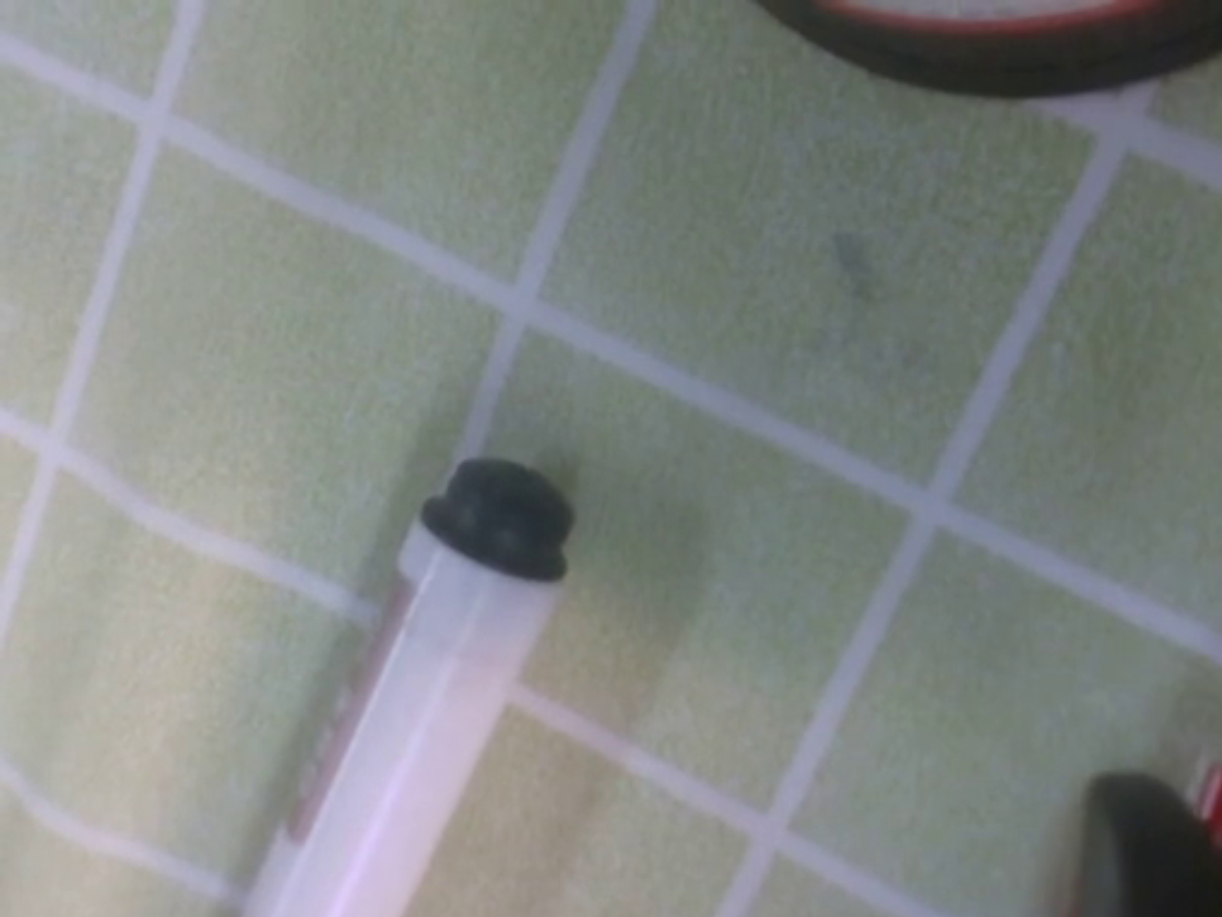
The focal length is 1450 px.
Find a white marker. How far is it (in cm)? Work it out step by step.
Pixel: (364, 797)
Endpoints: (309, 797), (434, 847)
Size in the image = √((434 - 309)² + (847 - 797)²) = 135 px
True size ≈ 1.5 cm
Distance from the camera = focal length × true size / size in the image = 1450 × 1.5 / 135 = 16.1 cm
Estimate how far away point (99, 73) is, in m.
0.164
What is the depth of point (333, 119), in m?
0.158
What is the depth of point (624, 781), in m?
0.163
